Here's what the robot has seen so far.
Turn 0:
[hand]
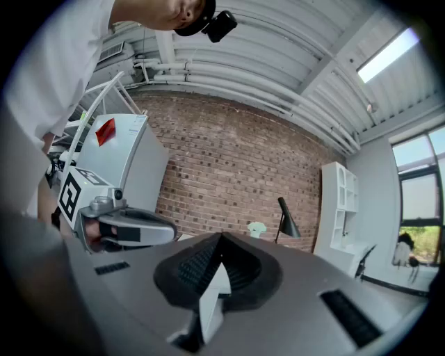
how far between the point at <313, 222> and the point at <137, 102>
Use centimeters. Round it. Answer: approximately 320 cm
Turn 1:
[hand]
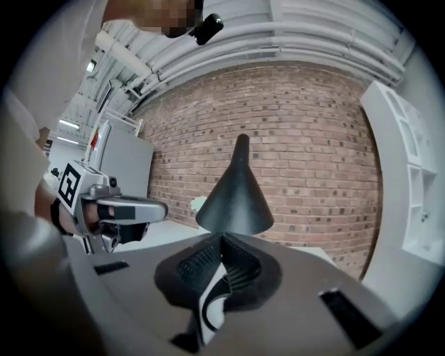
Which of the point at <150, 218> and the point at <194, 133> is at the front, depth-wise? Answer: the point at <150, 218>
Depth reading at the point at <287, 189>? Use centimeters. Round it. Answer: approximately 61 cm
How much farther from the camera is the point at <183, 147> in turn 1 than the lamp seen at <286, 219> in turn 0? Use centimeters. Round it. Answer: 33 cm
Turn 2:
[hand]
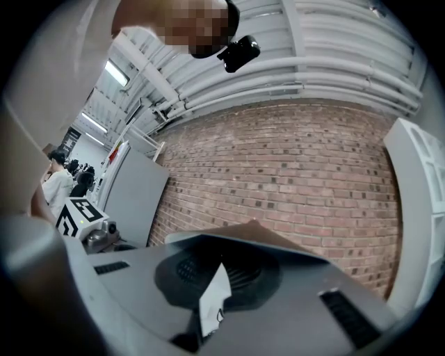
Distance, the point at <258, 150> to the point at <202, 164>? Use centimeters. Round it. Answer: approximately 56 cm
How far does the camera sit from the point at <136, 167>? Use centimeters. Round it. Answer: approximately 77 cm
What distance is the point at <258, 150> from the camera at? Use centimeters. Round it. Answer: approximately 83 cm
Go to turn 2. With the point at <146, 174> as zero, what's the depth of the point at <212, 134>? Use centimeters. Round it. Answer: approximately 30 cm
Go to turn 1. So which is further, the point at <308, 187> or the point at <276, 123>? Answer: the point at <276, 123>
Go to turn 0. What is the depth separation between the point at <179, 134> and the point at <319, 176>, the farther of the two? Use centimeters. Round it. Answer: approximately 20 cm
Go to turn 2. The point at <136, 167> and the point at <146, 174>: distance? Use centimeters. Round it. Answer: approximately 13 cm
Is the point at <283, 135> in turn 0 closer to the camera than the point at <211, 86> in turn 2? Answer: no
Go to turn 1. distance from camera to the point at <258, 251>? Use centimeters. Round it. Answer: approximately 6 cm
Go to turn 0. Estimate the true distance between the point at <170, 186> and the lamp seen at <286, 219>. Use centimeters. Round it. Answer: approximately 106 cm
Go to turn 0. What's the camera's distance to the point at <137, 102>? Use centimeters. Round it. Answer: approximately 114 cm
